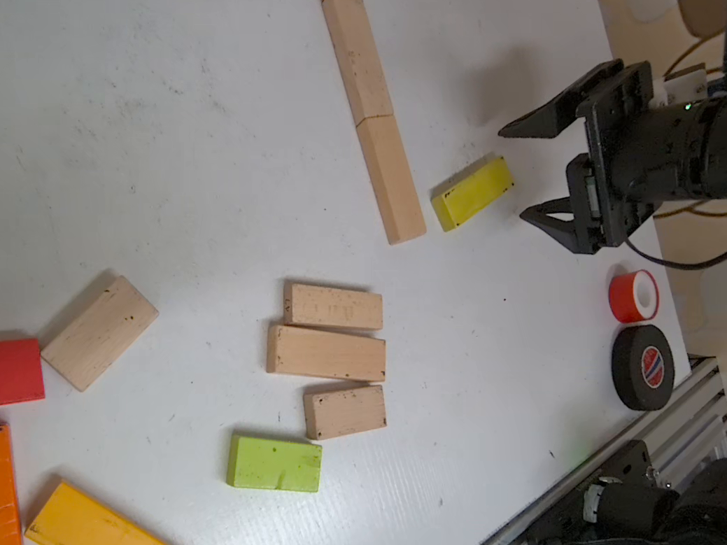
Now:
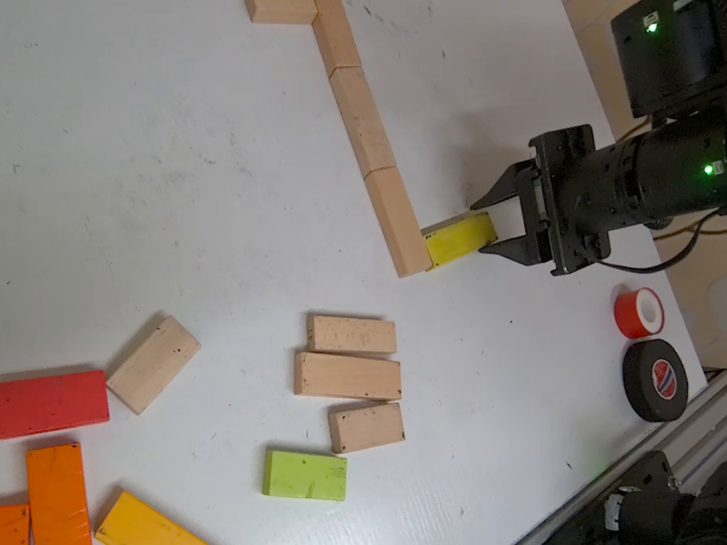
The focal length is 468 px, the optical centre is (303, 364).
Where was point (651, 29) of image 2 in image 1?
moved
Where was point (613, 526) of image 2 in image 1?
[592, 517]
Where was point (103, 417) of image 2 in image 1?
[37, 394]
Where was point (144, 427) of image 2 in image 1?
[88, 407]
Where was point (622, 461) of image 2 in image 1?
[603, 450]
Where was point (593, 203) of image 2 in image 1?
moved
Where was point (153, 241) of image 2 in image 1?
[104, 183]
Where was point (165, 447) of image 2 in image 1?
[114, 430]
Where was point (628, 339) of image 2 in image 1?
[621, 323]
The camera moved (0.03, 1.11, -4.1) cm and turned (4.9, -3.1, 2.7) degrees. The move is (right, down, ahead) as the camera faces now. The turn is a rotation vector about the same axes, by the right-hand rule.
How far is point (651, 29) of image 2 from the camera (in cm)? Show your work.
In image 1: it moved, so can't triangulate
Depth ~ 28.0 cm
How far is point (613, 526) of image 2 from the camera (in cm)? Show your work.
In image 1: (592, 517)
Lens distortion: small, but non-square pixels can throw off triangulation
Depth ~ 44.4 cm
